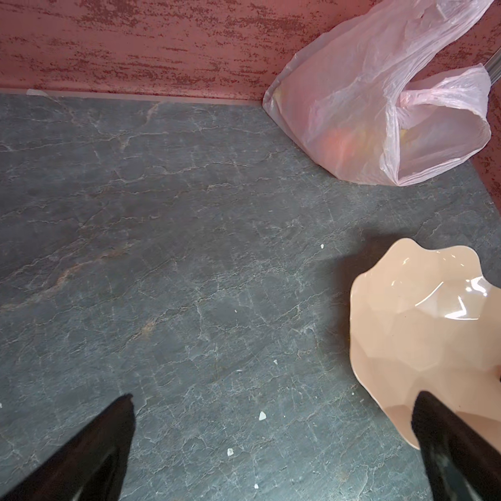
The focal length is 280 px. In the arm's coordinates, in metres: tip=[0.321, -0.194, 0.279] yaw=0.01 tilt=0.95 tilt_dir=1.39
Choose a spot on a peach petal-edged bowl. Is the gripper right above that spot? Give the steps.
Peach petal-edged bowl: pixel (418, 330)
Spot straight below the gripper: (209, 403)
Error right in the picture ≈ 0.299 m
Error up in the picture ≈ 0.089 m
Picture right, in the arm's axes = (cos(yaw), sin(yaw)) = (cos(0.01), sin(0.01)) = (1.000, 0.010)
Picture up, in the arm's axes = (-sin(yaw), cos(yaw)) = (-0.010, 1.000)
Move = error right × picture right + error up × picture up = 0.299 × (1.000, 0.010) + 0.089 × (-0.010, 1.000) = (0.298, 0.092) m
Goal = tip + move = (0.321, -0.194) + (0.298, 0.092) = (0.619, -0.102) m
Distance to move = √(0.298² + 0.092²) = 0.312 m
Lined up (within 0.02 m)? 0.312 ≥ 0.02, so no
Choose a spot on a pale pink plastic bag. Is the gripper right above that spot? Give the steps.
Pale pink plastic bag: pixel (353, 109)
Spot straight below the gripper: (209, 403)
Error right in the picture ≈ 0.139 m
Error up in the picture ≈ 0.316 m
Picture right, in the arm's axes = (cos(yaw), sin(yaw)) = (cos(0.01), sin(0.01)) = (1.000, 0.010)
Picture up, in the arm's axes = (-sin(yaw), cos(yaw)) = (-0.010, 1.000)
Move = error right × picture right + error up × picture up = 0.139 × (1.000, 0.010) + 0.316 × (-0.010, 1.000) = (0.136, 0.317) m
Goal = tip + move = (0.321, -0.194) + (0.136, 0.317) = (0.457, 0.123) m
Distance to move = √(0.136² + 0.317²) = 0.345 m
Lined up (within 0.02 m)? 0.345 ≥ 0.02, so no
